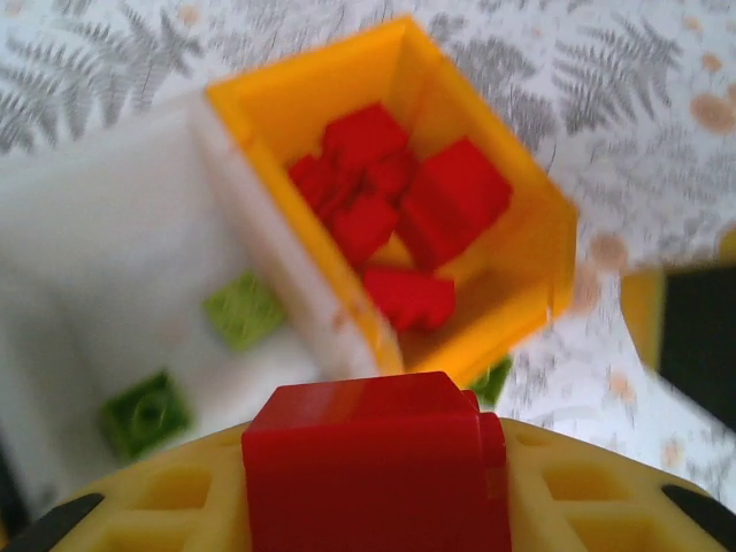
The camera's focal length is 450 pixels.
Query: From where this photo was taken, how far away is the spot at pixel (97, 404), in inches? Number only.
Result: 8.3
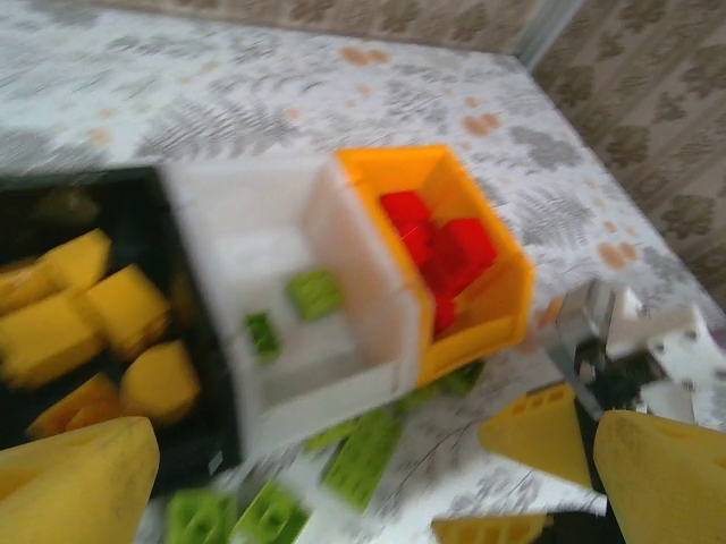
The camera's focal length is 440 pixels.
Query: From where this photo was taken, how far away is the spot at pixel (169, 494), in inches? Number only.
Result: 8.8
